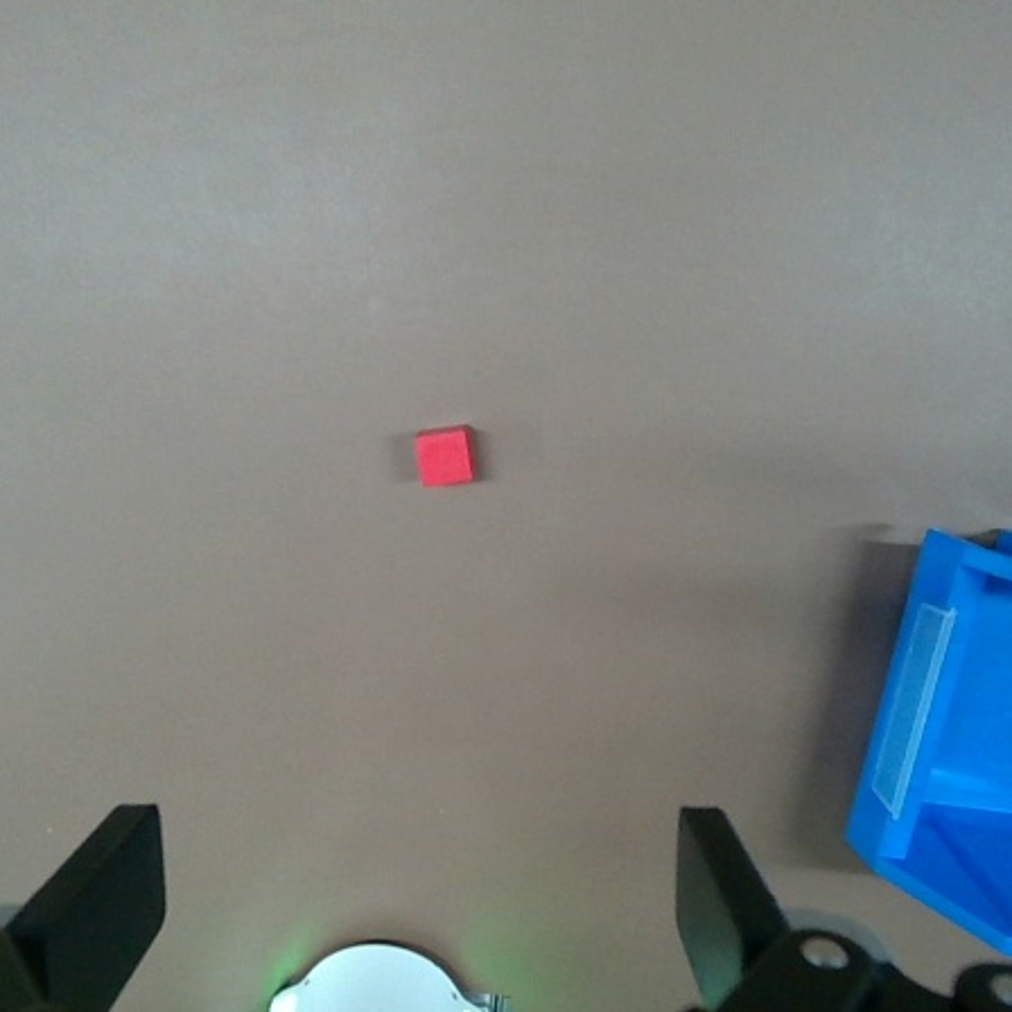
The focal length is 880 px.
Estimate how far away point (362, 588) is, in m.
0.658
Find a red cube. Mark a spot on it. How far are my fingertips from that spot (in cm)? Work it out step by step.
Where the fingertips would meet: pixel (421, 864), depth: about 16.4 cm
Red cube: pixel (441, 450), depth: about 60.3 cm
Ahead = object depth - fingertip depth = 60.3 - 16.4 = 43.9 cm
Right of the fingertips: about -1.4 cm
Down from the fingertips: about -11.9 cm
Distance = sqrt(ahead^2 + right^2 + down^2) = sqrt(43.9^2 + (-1.4)^2 + (-11.9)^2) = 45.5 cm
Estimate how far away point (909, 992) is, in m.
0.106
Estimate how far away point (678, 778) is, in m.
0.677
